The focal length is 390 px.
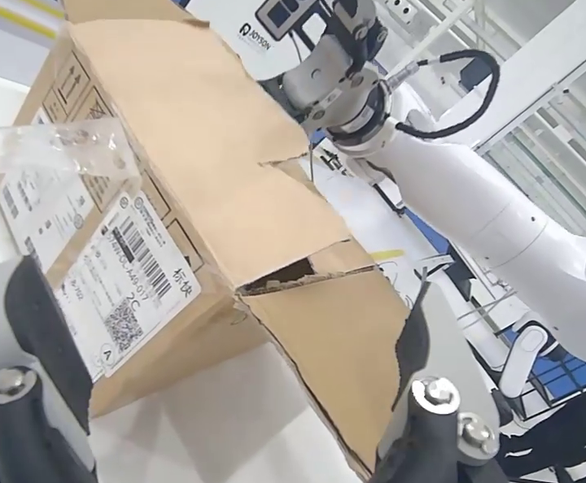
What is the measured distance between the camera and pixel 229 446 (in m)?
0.340

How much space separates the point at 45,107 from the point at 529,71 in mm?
7368

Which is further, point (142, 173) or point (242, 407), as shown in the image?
point (242, 407)

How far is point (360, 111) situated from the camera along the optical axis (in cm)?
35.6

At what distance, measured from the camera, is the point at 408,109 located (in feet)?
1.343

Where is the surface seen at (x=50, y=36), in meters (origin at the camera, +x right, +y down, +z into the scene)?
(-1.234, -1.064, 1.860)

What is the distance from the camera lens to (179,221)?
0.713 feet

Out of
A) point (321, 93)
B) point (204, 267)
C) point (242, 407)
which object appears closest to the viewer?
point (204, 267)

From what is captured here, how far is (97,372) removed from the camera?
0.244 m

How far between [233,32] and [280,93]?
290.2 centimetres

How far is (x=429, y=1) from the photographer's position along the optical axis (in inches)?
321.00

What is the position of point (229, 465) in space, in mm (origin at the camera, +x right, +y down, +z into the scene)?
(-54, 200, 327)

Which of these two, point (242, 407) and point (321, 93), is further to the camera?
point (242, 407)

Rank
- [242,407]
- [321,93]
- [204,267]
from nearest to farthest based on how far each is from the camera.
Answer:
[204,267], [321,93], [242,407]

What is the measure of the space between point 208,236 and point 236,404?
0.236m

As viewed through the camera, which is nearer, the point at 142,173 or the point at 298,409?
the point at 142,173

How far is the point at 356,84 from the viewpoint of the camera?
330 millimetres

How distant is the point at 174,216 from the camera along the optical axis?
219mm

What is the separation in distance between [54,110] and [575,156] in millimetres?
9775

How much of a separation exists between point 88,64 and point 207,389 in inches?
11.60

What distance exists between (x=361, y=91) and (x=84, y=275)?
0.262m

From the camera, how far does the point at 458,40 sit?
324.30 inches

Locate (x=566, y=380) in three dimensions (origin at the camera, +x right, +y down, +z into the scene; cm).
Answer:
(333.3, 170.5, 503.2)
